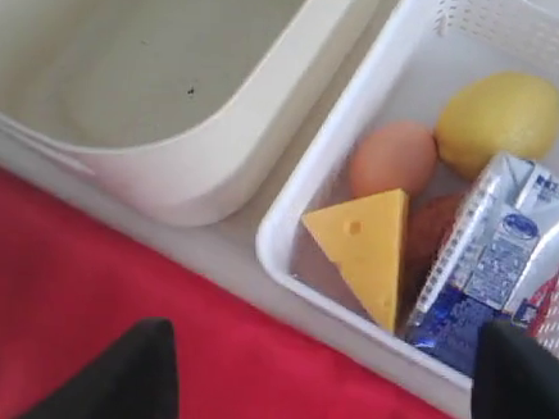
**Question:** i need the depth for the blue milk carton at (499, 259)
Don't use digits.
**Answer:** Twenty-seven centimetres.

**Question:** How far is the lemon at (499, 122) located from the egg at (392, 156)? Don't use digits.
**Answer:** Six centimetres.

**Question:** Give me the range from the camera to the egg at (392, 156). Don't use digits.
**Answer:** Thirty-two centimetres.

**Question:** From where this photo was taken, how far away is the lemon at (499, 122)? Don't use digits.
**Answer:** Thirty-one centimetres.

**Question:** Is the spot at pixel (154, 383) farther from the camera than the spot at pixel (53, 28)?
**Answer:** No.

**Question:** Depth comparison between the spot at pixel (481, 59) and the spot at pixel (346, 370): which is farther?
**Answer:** The spot at pixel (481, 59).

